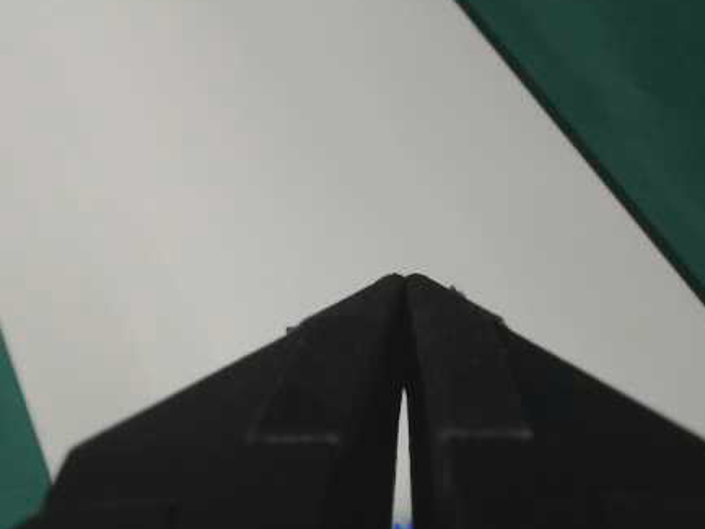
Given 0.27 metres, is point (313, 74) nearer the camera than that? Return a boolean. False
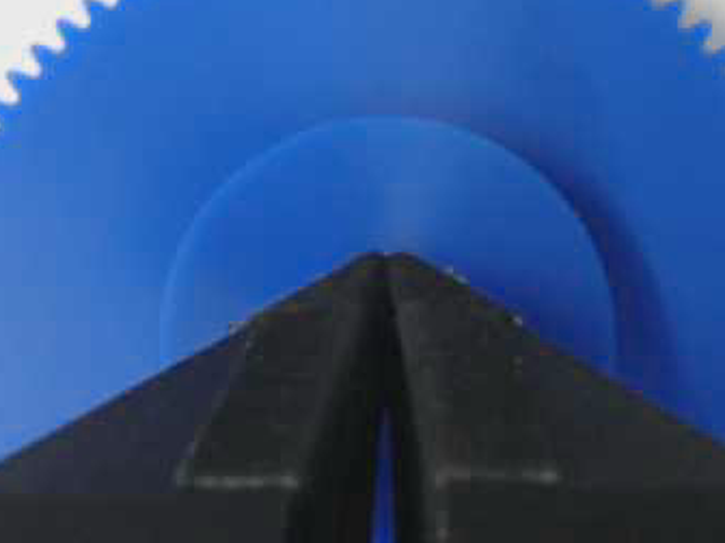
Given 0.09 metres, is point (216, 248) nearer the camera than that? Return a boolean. False
